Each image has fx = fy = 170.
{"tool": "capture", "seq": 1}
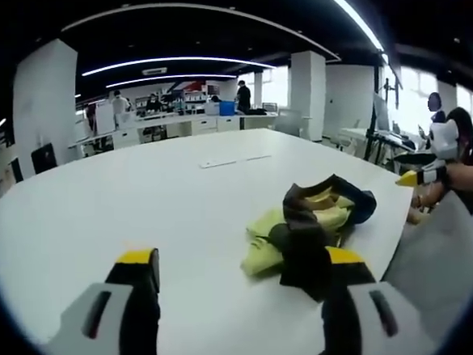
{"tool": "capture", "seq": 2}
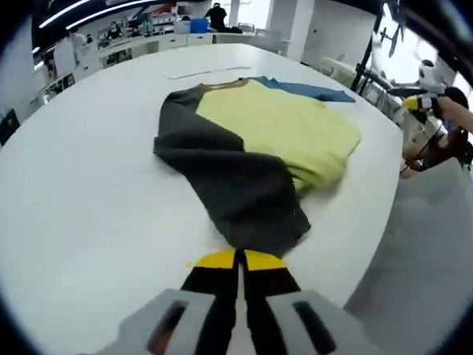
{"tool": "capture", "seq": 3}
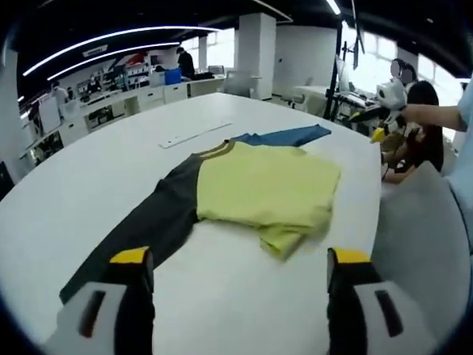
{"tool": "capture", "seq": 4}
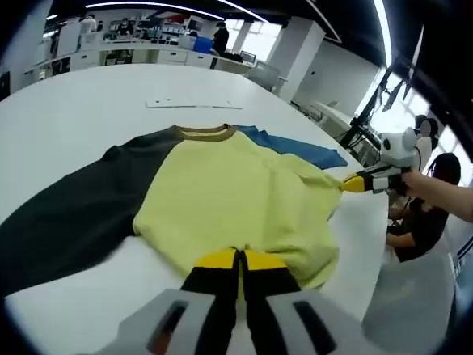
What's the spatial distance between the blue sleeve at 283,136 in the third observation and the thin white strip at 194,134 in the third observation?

Straight-line distance, the blue sleeve at 283,136 in the third observation to the thin white strip at 194,134 in the third observation: 30.2 centimeters.

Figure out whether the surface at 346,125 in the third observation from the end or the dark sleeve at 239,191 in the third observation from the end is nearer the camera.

Looking at the dark sleeve at 239,191 in the third observation from the end and the surface at 346,125 in the third observation from the end, the camera sits closer to the dark sleeve at 239,191 in the third observation from the end.

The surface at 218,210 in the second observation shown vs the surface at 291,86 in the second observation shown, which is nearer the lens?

Measured from the camera, the closer of the surface at 218,210 in the second observation shown and the surface at 291,86 in the second observation shown is the surface at 218,210 in the second observation shown.

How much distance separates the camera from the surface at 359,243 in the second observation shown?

The surface at 359,243 in the second observation shown lies at roughly 16.0 centimeters from the camera.

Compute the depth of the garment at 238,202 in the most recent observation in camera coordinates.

The garment at 238,202 in the most recent observation appears at a camera distance of 22.2 centimeters.

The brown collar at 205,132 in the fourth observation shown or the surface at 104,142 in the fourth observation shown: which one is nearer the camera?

When the brown collar at 205,132 in the fourth observation shown and the surface at 104,142 in the fourth observation shown are compared by distance to the camera, the closer is the surface at 104,142 in the fourth observation shown.

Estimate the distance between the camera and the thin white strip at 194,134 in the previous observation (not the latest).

Looking through the camera, the thin white strip at 194,134 in the previous observation (not the latest) is about 56.4 centimeters away.

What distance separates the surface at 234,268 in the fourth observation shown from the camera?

The z-distance from the camera to the surface at 234,268 in the fourth observation shown is 8.4 centimeters.

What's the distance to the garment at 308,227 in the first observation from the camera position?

Measured from the camera, the garment at 308,227 in the first observation is 17.3 centimeters away.

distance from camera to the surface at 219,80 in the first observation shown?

Seen from the camera, the surface at 219,80 in the first observation shown lies at a depth of 616.0 centimeters.

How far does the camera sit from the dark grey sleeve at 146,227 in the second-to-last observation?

The estimated depth of the dark grey sleeve at 146,227 in the second-to-last observation from the camera is 25.3 centimeters.

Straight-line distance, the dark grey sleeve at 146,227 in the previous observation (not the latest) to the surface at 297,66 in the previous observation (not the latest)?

The distance from the dark grey sleeve at 146,227 in the previous observation (not the latest) to the surface at 297,66 in the previous observation (not the latest) is 515.9 centimeters.

